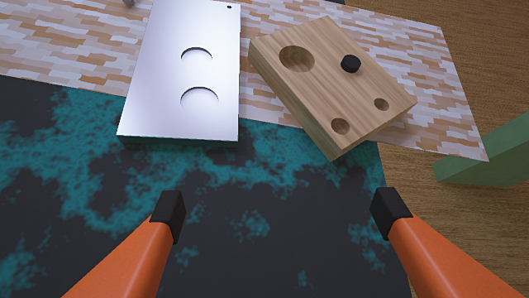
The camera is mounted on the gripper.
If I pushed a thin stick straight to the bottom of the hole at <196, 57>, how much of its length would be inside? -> Around 4 mm
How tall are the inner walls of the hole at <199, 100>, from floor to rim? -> Around 3 mm
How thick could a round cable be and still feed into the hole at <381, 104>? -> Around 18 mm
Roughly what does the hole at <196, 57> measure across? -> Around 34 mm
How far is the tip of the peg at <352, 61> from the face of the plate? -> Around 8 mm
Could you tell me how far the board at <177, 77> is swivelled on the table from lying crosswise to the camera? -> Around 88°
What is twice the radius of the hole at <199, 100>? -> Around 38 mm
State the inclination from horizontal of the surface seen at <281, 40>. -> Around 0°
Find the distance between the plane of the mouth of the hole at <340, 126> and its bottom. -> Around 11 mm
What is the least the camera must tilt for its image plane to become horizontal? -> Around 29°
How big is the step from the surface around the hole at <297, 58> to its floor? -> Around 18 mm
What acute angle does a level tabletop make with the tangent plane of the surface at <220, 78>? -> Around 0°
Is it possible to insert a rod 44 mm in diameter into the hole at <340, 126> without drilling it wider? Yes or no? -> No
